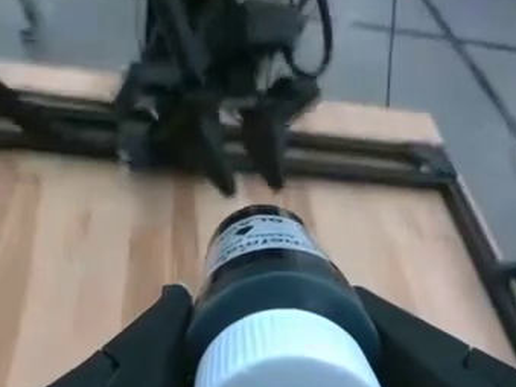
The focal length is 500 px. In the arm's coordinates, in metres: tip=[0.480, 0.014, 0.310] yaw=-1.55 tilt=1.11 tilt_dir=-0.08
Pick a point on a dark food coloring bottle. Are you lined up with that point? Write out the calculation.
Dark food coloring bottle: pixel (268, 285)
Going straight down, the gripper lands at: (268, 303)
Gap right in the image ~ -0.007 m
Gap up in the image ~ -0.013 m (measured parallel to the ground, though from here the point appears above the landing spot)
Image right, in the arm's axes = (cos(yaw), sin(yaw)) = (cos(-1.55), sin(-1.55)) = (0.021, -1.000)
Image up, in the arm's axes = (-sin(yaw), cos(yaw)) = (1.000, 0.021)
Move = gap right * image right + gap up * image up = -0.007 * (0.021, -1.000) + (-0.013) * (1.000, 0.021) = (-0.013, 0.007) m
Target = tip + move = (0.480, 0.014) + (-0.013, 0.007) = (0.467, 0.021) m
Length of the move = sqrt((-0.013)**2 + 0.007**2) = 0.015 m
Lined up (within 0.02 m)? 0.015 < 0.02, so yes
